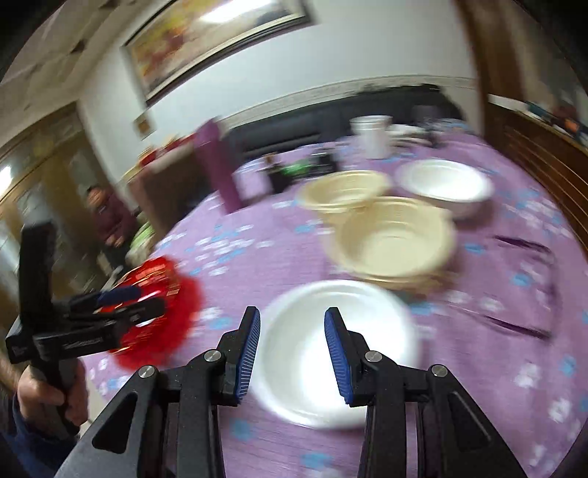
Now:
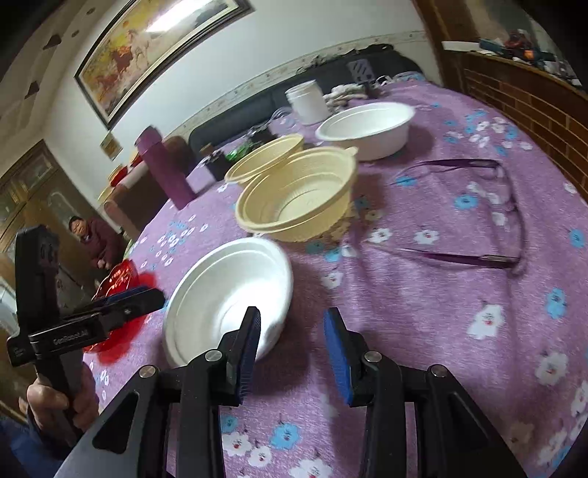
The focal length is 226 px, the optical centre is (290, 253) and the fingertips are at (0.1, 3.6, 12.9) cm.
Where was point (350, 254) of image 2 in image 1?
[439, 312]
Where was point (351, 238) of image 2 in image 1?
[435, 295]
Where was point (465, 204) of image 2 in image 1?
[520, 281]
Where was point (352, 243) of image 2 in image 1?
[437, 301]
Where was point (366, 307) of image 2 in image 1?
[449, 359]
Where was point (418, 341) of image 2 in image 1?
[481, 386]
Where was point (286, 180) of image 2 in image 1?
[370, 221]
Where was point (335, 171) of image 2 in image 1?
[420, 226]
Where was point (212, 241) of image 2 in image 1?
[280, 264]
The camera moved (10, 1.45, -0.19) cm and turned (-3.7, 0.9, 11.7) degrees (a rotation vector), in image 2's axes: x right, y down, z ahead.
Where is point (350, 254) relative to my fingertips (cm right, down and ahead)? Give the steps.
Same point in image 1: (439, 312)
Lens distortion: too large to triangulate
Estimated depth ≈ 18.7 cm
Right of the camera = (x - centre x) × depth / focal length = (350 - 290) × 18.7 / 226 = 5.0 cm
Down from the camera = (y - centre y) × depth / focal length = (254 - 253) × 18.7 / 226 = 0.1 cm
Offset = (right, down, depth) - fingertips = (5.0, 0.1, 18.7) - (0.1, 3.6, 12.9) = (4.9, -3.5, 5.8) cm
Would closing now pinch that exact spot? no
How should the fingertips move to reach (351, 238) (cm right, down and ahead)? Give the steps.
Same point in image 1: (435, 295)
Lens distortion: too large to triangulate
Estimated depth ≈ 20.1 cm
Right of the camera ≈ 5.6 cm
Down from the camera ≈ -1.4 cm
Offset = (right, down, depth) - fingertips = (5.6, -1.4, 20.1) - (0.1, 3.6, 12.9) = (5.5, -5.0, 7.2) cm
Would closing now pinch that exact spot? no
